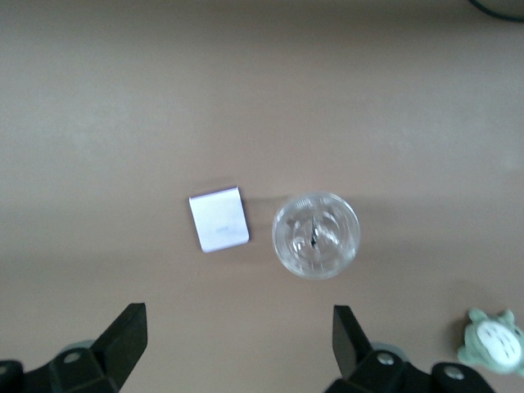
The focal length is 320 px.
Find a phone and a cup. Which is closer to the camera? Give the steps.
Phone: at (219, 219), depth ≈ 48.3 cm
Cup: at (315, 235), depth ≈ 35.8 cm
Compare the depths: 35.8 < 48.3
Answer: cup
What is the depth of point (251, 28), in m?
0.46
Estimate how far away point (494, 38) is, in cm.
48.2
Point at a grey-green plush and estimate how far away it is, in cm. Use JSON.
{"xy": [490, 341], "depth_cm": 48.4}
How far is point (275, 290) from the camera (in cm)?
51.3
